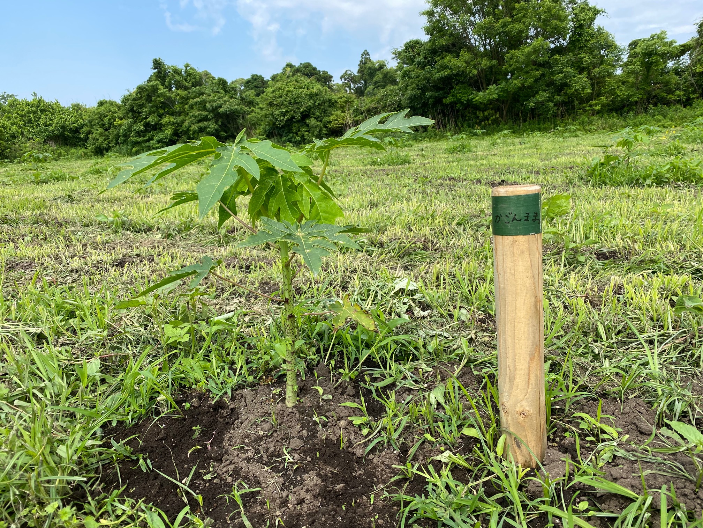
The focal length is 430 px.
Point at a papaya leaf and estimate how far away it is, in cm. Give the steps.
Position in the image: (301, 239)
Endpoints: (241, 242), (358, 246)
Size in the image = √((358 − 241)² + (246 − 242)²) = 117 px
True size ≈ 17.2 cm
Distance = focal length × true size / size in the image = 430 × 17.2 / 117 = 63.2 cm
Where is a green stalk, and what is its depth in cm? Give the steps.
Position in the image: (288, 326)
Endpoints: (284, 240), (292, 406)
Size in the image = √((292 − 284)² + (406 − 240)²) = 166 px
True size ≈ 31.3 cm
Distance = focal length × true size / size in the image = 430 × 31.3 / 166 = 81.1 cm
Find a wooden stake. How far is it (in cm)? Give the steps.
Position in the image: (519, 320)
Endpoints: (514, 185), (525, 466)
Size in the image = √((525 − 514)² + (466 − 185)²) = 281 px
True size ≈ 41.7 cm
Distance = focal length × true size / size in the image = 430 × 41.7 / 281 = 63.8 cm
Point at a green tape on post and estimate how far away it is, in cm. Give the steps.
Position in the image: (516, 214)
Endpoints: (493, 218), (541, 211)
Size in the image = √((541 − 493)² + (218 − 211)²) = 49 px
True size ≈ 6.8 cm
Distance = focal length × true size / size in the image = 430 × 6.8 / 49 = 59.7 cm
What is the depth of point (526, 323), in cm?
64.0
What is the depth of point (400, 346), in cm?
98.3
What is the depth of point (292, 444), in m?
0.781
